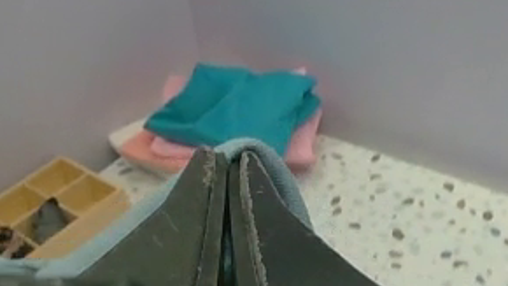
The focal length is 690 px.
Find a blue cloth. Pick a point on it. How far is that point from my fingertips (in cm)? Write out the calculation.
Where the fingertips would meet: at (228, 155), depth ~ 14.9 cm
Blue cloth: at (226, 104), depth ~ 111.2 cm
Ahead = object depth - fingertip depth = 111.2 - 14.9 = 96.3 cm
Right of the fingertips ~ -1.1 cm
Down from the fingertips ~ 3.4 cm
Total distance = sqrt(ahead**2 + right**2 + down**2) = sqrt(96.3**2 + (-1.1)**2 + 3.4**2) = 96.4 cm
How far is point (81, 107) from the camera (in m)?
1.167
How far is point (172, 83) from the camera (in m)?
1.284
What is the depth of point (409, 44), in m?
1.028
